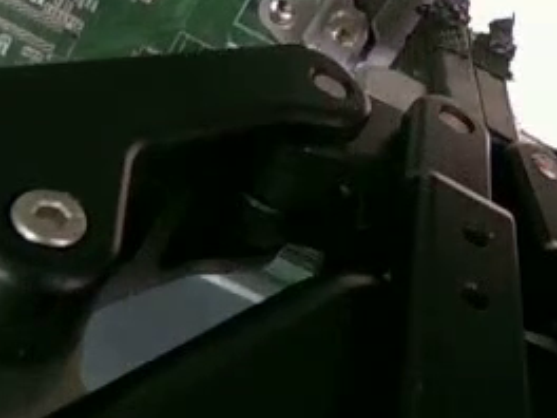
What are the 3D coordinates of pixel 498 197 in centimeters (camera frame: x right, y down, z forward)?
(3.1, -0.2, 11.6)

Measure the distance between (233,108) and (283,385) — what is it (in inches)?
1.44

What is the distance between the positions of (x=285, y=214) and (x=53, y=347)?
3.9 cm

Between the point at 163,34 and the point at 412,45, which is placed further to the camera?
the point at 163,34

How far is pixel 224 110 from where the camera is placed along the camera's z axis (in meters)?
0.098

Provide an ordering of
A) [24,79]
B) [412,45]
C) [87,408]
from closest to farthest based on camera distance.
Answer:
[87,408], [24,79], [412,45]

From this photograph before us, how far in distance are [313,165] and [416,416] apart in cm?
4.6

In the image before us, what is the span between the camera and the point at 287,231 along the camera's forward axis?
0.358 feet

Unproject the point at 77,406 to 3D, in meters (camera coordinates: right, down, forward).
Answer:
(-0.015, 0.015, 0.068)

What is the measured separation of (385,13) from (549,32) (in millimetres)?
32

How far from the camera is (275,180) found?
4.18 inches

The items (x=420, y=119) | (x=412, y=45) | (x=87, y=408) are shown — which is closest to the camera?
(x=87, y=408)

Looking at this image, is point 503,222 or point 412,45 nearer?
point 503,222

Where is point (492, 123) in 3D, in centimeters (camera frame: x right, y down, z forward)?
(3.3, -1.3, 12.5)

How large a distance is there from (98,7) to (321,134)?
3.33 inches

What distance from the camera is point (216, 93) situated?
100mm

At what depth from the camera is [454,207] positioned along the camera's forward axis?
0.308ft

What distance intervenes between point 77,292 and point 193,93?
0.033 metres

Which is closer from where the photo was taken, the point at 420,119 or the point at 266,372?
the point at 266,372

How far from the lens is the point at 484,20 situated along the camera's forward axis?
156 mm

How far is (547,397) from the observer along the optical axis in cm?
8.5

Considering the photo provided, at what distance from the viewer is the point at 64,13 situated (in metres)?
0.175

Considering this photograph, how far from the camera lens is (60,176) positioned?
80 millimetres
